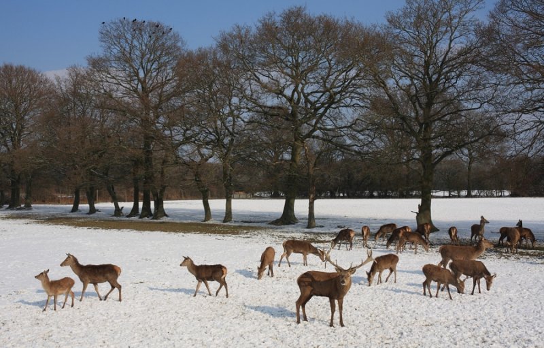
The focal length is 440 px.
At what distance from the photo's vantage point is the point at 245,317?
32.1 ft

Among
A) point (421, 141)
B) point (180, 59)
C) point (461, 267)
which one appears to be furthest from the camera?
point (180, 59)

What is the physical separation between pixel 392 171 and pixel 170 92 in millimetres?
20030

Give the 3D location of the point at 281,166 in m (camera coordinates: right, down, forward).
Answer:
(0.80, -0.60, 35.53)

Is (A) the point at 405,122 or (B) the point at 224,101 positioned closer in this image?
(A) the point at 405,122

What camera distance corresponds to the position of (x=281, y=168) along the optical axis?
35.5m

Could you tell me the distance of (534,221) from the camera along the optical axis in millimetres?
34406

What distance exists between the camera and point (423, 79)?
87.5 ft

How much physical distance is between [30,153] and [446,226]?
131 feet

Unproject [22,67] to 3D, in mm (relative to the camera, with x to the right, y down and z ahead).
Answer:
(-29453, -12502, 51812)

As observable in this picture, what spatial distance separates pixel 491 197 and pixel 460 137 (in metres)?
52.2

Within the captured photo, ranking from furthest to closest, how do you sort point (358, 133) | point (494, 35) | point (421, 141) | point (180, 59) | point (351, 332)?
point (180, 59) > point (358, 133) > point (421, 141) > point (494, 35) > point (351, 332)

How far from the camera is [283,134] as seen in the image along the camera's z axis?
32.2 m

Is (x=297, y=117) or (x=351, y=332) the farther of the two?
(x=297, y=117)

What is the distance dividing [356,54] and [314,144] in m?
12.6

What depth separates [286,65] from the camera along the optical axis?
103ft

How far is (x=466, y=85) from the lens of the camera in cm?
2480

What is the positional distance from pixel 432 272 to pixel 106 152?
36.9 m

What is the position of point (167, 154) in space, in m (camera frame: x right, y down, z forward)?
(-8.73, -1.65, 36.78)

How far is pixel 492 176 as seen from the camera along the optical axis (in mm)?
22531

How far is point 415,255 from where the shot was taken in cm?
1811

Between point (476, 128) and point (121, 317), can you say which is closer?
point (121, 317)

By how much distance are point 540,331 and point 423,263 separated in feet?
23.9
